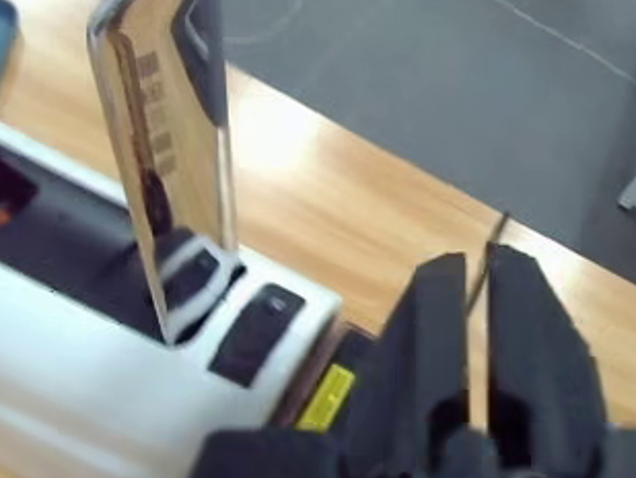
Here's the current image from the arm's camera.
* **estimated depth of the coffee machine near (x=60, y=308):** 27.5cm
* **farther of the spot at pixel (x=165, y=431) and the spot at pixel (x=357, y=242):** the spot at pixel (x=357, y=242)
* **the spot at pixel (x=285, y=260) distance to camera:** 55.6cm
